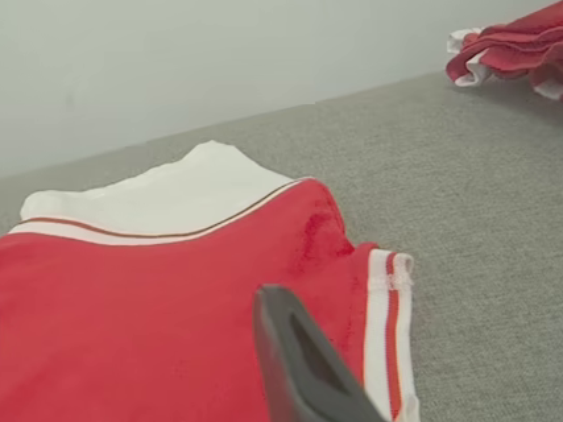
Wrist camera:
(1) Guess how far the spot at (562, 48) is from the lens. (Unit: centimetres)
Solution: roughly 35 centimetres
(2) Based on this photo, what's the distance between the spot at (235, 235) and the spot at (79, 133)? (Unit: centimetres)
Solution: roughly 39 centimetres
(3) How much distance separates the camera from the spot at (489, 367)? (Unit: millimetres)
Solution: roughly 226 millimetres
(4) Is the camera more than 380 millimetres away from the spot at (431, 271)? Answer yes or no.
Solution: no
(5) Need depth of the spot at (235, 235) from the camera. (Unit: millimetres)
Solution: roughly 299 millimetres
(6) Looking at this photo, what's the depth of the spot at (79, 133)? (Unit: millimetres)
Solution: roughly 636 millimetres
